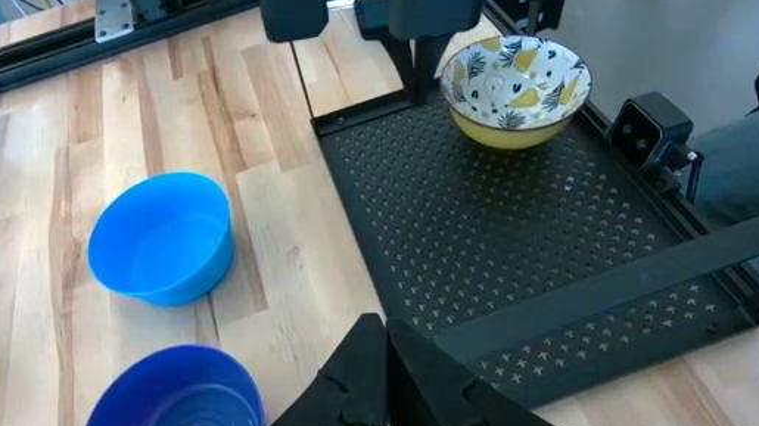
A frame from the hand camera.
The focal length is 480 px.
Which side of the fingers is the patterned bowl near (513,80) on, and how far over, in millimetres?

Right 143 mm.

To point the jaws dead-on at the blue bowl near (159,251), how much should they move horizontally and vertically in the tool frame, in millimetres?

Left 177 mm, then down 86 mm.

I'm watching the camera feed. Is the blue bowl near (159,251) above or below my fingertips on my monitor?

Above.

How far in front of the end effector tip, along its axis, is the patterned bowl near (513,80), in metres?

Approximately 0.373 m.

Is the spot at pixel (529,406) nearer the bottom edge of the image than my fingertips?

Yes.

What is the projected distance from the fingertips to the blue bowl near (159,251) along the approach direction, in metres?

Approximately 0.302 m.

